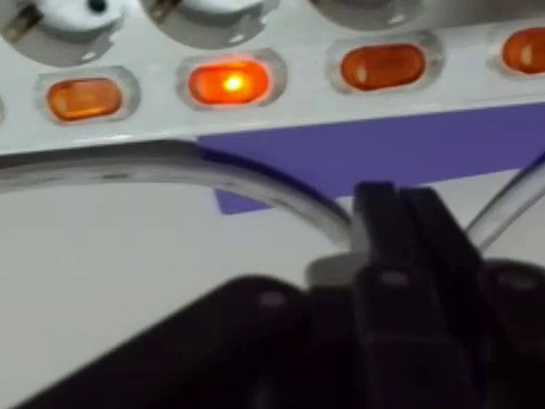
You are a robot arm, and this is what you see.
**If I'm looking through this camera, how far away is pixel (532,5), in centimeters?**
Approximately 21.9 centimeters

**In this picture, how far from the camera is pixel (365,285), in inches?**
Approximately 5.1 inches

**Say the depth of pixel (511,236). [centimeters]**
Approximately 30.4 centimeters

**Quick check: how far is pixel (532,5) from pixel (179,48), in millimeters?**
Approximately 92 millimeters

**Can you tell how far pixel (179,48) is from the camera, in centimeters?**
Approximately 23.2 centimeters

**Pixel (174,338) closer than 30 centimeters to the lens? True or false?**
True

